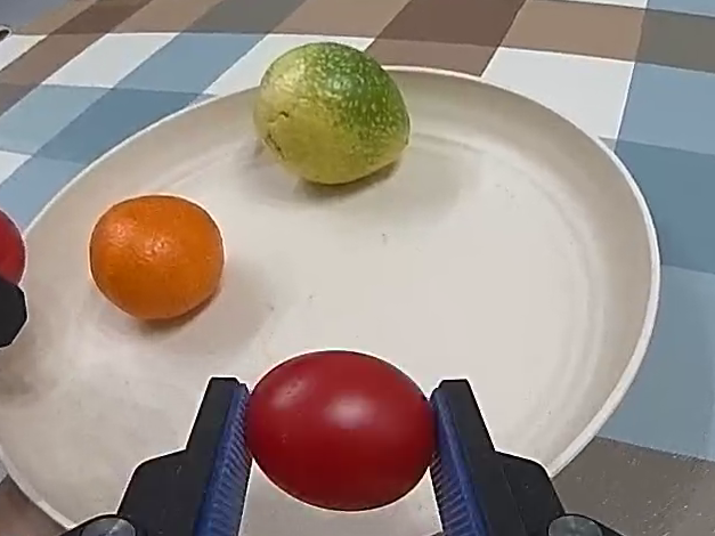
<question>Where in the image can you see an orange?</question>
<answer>[154, 258]</answer>
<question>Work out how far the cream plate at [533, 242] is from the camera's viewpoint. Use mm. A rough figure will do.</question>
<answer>209 millimetres</answer>
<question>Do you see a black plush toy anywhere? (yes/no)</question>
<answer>no</answer>
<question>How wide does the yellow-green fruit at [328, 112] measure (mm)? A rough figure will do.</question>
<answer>53 millimetres</answer>
